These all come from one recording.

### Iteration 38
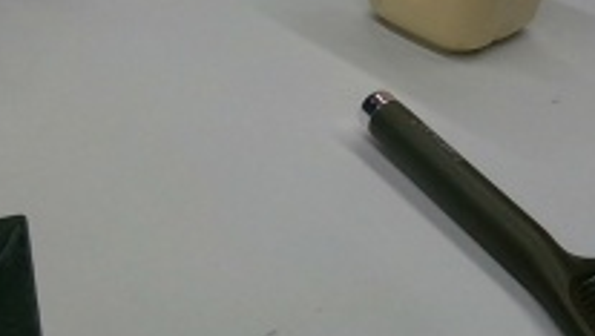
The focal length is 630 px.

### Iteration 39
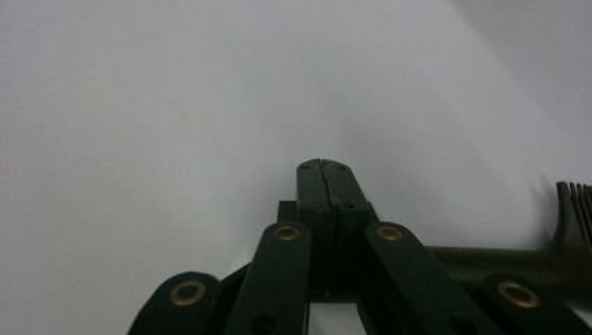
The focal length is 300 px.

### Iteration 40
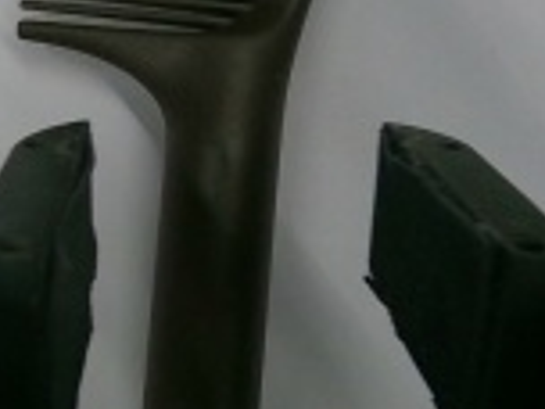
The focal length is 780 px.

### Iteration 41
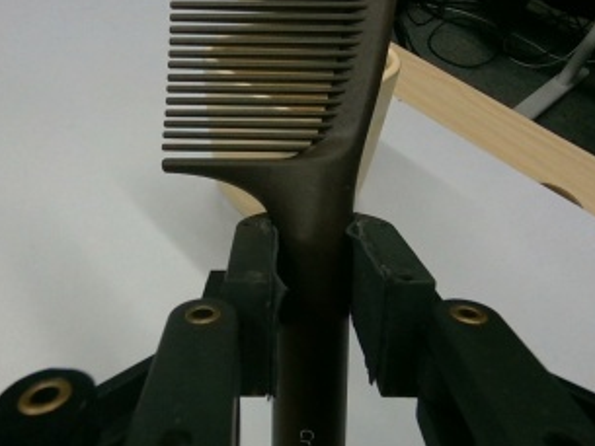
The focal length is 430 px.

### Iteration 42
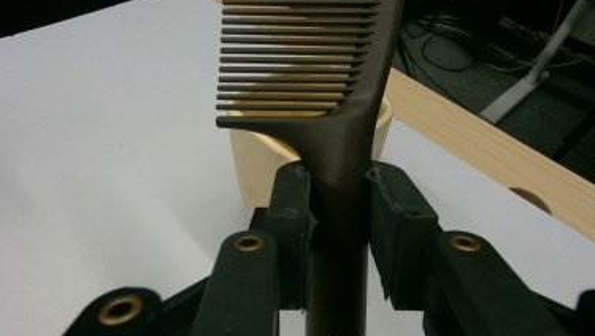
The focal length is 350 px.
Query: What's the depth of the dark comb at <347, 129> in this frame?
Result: About 9.5 cm.
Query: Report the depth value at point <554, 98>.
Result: About 141.6 cm.
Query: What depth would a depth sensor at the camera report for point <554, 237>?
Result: About 27.4 cm.
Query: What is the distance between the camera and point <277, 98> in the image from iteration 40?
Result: About 12.7 cm.
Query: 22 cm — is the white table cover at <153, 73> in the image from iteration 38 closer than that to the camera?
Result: No.
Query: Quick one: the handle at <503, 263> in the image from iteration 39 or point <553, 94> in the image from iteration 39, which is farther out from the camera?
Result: Point <553, 94> in the image from iteration 39.
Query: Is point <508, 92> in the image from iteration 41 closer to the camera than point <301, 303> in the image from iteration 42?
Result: No.
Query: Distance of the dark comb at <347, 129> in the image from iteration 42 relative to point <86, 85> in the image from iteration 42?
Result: About 38.2 cm.
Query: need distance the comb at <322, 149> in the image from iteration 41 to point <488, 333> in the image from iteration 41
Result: About 5.2 cm.
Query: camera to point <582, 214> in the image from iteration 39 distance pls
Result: About 9.7 cm.
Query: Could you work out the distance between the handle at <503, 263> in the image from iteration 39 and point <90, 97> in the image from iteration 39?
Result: About 16.0 cm.
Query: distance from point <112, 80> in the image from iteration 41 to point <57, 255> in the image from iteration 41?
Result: About 17.6 cm.
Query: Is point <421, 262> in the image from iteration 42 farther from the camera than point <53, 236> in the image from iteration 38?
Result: No.
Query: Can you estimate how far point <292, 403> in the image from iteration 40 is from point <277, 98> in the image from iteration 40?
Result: About 5.4 cm.
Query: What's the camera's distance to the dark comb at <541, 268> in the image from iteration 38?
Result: About 21.0 cm.
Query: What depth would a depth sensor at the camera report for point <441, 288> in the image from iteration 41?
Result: About 26.7 cm.
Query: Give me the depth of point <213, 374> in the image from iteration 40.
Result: About 10.1 cm.
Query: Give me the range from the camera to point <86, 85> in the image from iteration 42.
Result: About 37.9 cm.
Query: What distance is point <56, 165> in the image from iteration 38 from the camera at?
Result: About 25.9 cm.
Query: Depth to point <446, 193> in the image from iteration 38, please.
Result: About 24.2 cm.
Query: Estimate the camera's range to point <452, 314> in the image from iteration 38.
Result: About 20.9 cm.
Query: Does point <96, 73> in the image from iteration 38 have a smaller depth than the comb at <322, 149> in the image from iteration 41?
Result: No.
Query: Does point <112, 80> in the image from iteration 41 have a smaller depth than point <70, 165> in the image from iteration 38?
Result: No.
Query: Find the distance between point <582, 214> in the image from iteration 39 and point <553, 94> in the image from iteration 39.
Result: About 6.5 cm.
